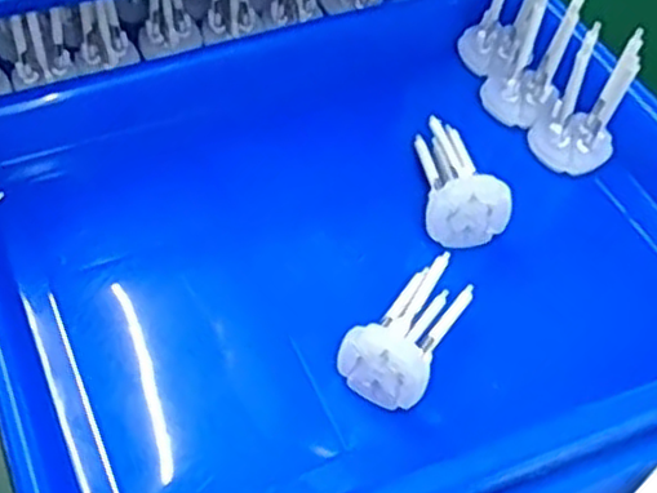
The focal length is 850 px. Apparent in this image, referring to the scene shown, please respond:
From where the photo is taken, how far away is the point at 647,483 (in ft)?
1.101

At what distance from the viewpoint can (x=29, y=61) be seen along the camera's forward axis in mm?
447

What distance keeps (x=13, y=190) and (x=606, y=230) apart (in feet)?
0.919

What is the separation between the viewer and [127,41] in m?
0.472

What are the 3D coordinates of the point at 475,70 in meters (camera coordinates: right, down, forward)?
(0.075, -0.092, 0.471)

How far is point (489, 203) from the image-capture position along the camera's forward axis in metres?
0.388

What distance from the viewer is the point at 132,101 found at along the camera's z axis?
416mm

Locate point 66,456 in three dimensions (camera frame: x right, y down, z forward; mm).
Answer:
(-101, 81, 312)

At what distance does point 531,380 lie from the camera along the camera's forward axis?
36.2 cm

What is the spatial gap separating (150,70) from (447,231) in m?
0.164

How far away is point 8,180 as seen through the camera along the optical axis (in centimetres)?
39.2

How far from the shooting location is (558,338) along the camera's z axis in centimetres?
37.8

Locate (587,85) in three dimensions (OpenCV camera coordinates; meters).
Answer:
(0.119, -0.075, 0.427)

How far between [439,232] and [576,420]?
0.329 ft

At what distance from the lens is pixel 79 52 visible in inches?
18.30

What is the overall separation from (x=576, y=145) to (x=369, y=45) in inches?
4.62
